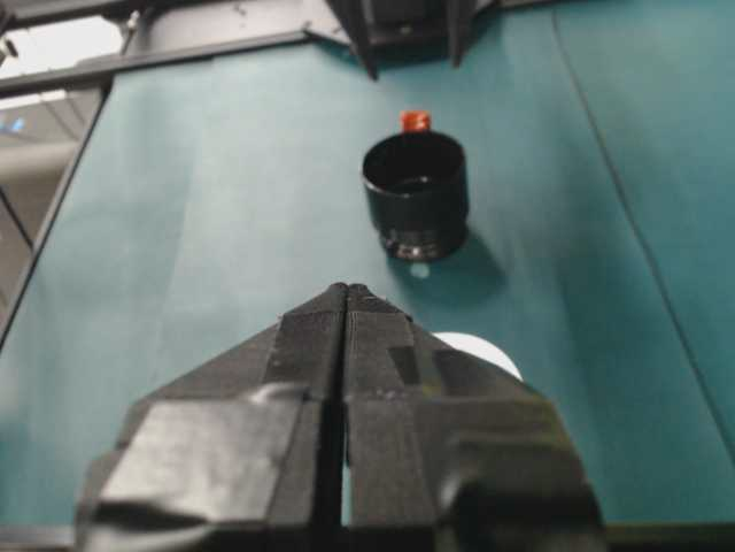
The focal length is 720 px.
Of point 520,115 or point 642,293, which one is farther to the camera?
point 520,115

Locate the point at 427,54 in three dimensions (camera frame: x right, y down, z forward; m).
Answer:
(0.045, -0.252, 0.707)

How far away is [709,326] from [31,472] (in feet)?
1.384

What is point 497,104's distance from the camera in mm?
628

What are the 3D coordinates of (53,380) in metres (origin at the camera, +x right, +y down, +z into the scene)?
(-0.224, 0.048, 0.486)

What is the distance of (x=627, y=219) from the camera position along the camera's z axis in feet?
1.660

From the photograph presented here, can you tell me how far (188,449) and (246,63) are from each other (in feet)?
2.476

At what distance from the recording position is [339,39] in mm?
727

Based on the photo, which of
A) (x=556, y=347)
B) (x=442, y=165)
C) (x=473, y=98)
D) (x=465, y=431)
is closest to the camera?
(x=465, y=431)

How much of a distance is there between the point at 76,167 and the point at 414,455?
0.687 metres

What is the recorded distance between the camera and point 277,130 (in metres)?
0.655

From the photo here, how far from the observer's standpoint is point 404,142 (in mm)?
509

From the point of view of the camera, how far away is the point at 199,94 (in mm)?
725

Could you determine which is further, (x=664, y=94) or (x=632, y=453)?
(x=664, y=94)

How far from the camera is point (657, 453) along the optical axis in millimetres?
380

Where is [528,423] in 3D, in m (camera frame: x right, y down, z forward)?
(0.013, 0.010, 0.065)

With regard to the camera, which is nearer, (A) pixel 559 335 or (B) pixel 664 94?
(A) pixel 559 335

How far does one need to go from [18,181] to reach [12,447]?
0.330 metres

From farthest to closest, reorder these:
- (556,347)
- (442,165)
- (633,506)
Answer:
1. (442,165)
2. (556,347)
3. (633,506)

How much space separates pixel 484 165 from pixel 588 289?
157 mm

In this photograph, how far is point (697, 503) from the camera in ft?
1.176

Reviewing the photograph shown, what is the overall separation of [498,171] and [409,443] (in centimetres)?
52.2

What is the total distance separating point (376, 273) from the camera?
1.665ft
